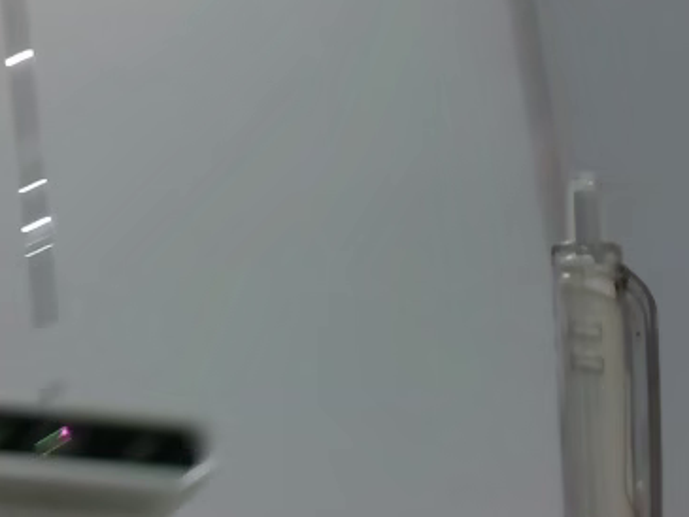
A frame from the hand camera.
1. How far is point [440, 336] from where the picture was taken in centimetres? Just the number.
88.4
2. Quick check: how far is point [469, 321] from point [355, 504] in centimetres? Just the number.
16.6
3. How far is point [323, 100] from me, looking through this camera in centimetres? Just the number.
88.6
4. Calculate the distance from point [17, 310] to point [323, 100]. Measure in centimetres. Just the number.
28.0
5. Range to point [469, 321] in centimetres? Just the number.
89.3
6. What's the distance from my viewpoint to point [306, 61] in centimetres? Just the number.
88.6
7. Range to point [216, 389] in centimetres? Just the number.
82.6
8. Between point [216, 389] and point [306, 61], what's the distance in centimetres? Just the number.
26.4
